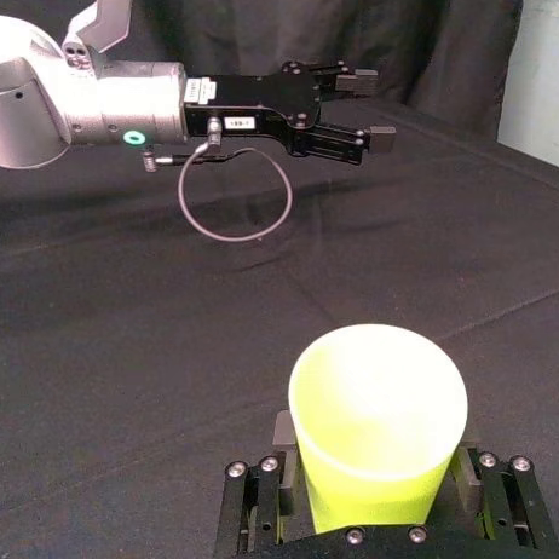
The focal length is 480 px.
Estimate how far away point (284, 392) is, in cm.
27.0
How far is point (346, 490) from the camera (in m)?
0.15
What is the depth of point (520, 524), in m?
0.14
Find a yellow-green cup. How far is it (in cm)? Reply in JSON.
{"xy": [378, 398], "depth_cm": 18.0}
